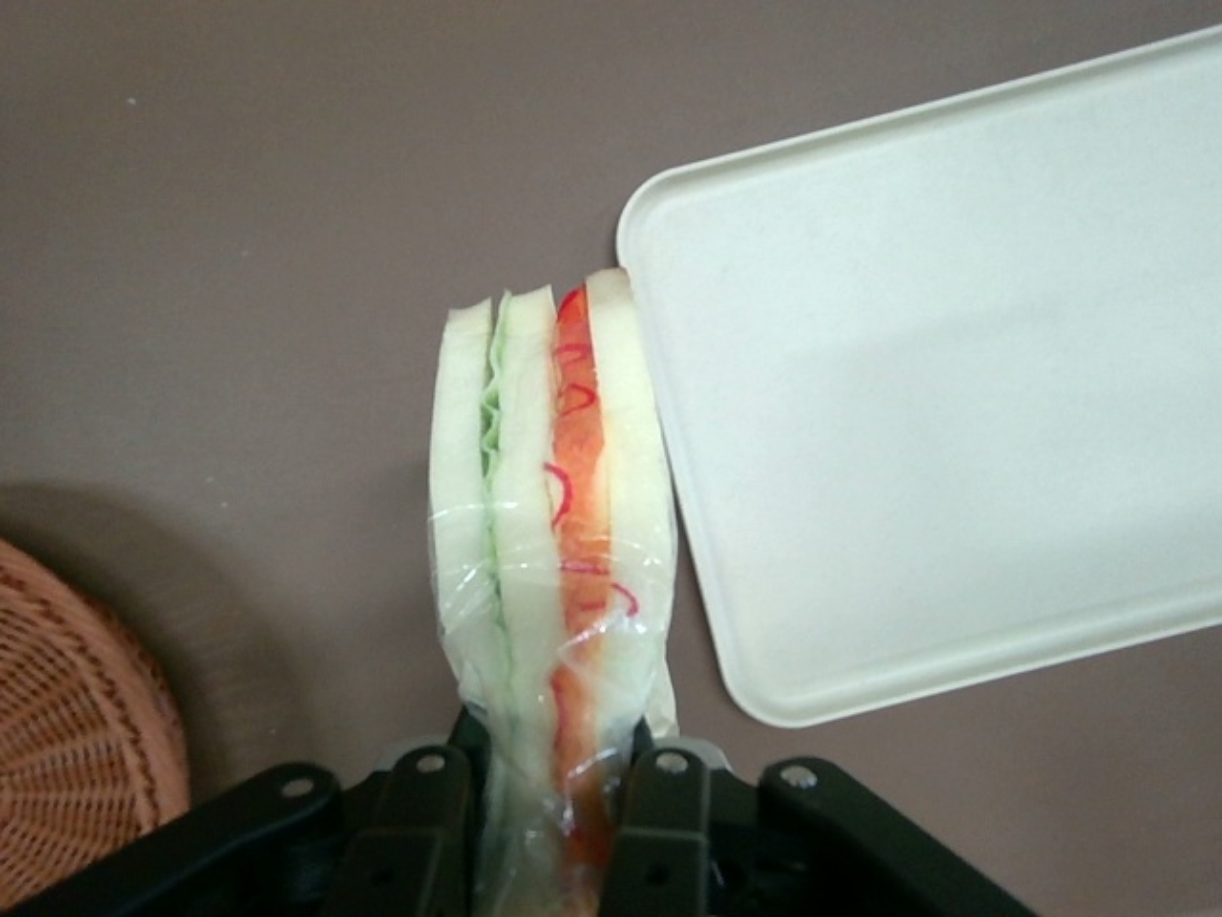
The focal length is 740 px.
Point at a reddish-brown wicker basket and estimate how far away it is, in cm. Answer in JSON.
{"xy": [79, 767], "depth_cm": 34.8}
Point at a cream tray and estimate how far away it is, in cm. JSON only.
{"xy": [953, 383], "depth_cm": 34.7}
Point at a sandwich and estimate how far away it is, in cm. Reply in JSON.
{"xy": [554, 554], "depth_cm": 13.1}
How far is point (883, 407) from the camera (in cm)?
34.8
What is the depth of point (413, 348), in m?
0.35
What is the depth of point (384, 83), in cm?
34.7
